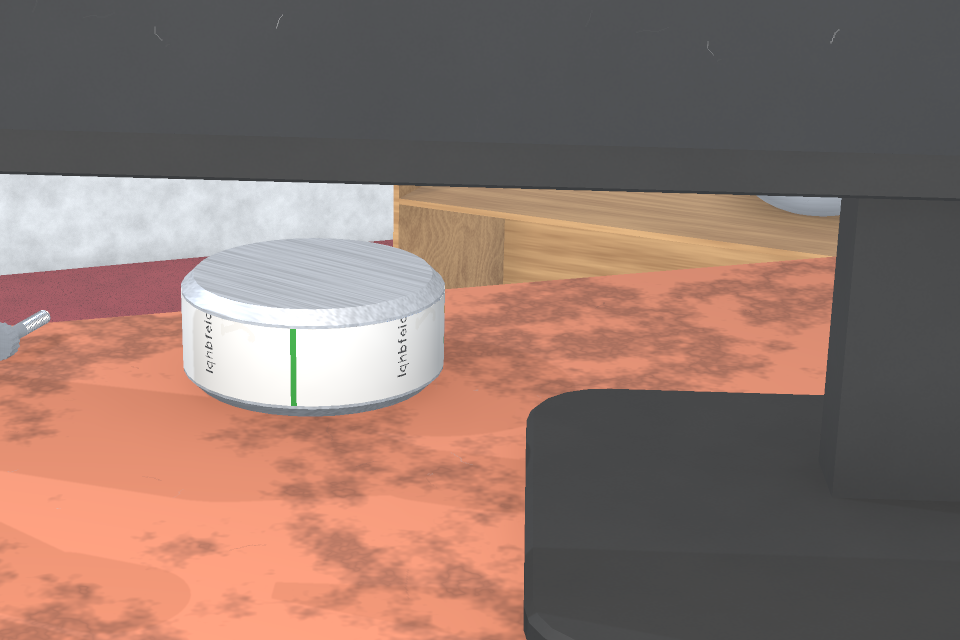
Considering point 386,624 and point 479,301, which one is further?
point 479,301

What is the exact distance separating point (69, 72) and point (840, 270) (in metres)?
0.207

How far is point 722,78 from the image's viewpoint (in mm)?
452

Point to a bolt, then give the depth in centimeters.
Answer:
(19,332), 62.0 centimeters

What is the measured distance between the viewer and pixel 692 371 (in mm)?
618

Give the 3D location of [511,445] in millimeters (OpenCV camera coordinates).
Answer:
(9, 38, 554)

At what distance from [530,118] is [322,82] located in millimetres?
52

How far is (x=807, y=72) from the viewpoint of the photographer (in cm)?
45.1

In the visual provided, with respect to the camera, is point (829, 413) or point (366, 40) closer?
point (366, 40)

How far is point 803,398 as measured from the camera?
568 millimetres

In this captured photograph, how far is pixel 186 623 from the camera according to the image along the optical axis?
444mm

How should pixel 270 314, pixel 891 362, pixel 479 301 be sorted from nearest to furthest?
pixel 891 362, pixel 270 314, pixel 479 301

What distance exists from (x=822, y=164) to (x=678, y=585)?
0.110 metres

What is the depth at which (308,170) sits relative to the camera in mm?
463

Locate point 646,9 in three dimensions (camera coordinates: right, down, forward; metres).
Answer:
(0.040, -0.075, 0.448)

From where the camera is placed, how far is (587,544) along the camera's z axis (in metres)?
0.468

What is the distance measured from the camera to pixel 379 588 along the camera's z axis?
46.4 centimetres

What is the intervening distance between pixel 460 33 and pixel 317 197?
11.487 feet
